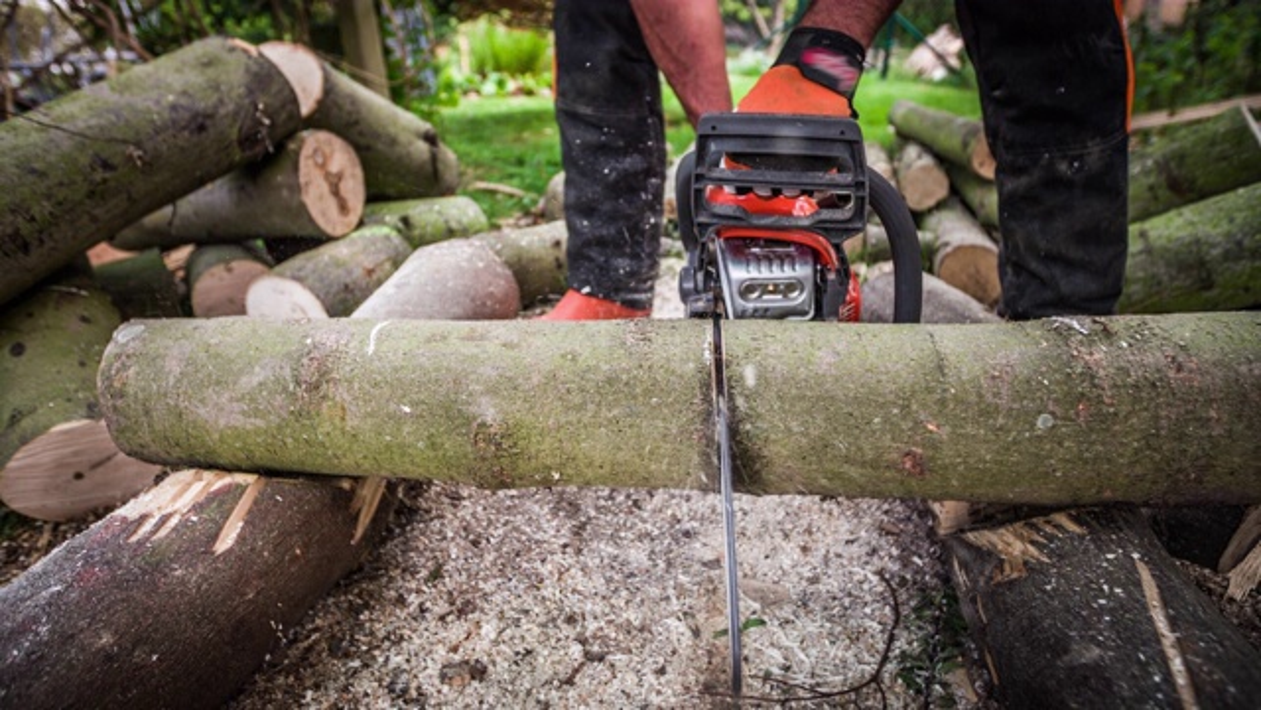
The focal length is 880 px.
Comparing the cut log end at column 331, row 182 and pixel column 12, row 344, the more distant object is the cut log end at column 331, row 182.
Comparing pixel column 71, row 572 and the log at column 265, row 200, the more distant object is the log at column 265, row 200.
Comparing the orange work glove and pixel column 144, row 89, the more distant object is pixel column 144, row 89.
Comparing pixel column 1031, row 600 and the chainsaw, the more distant object is the chainsaw.
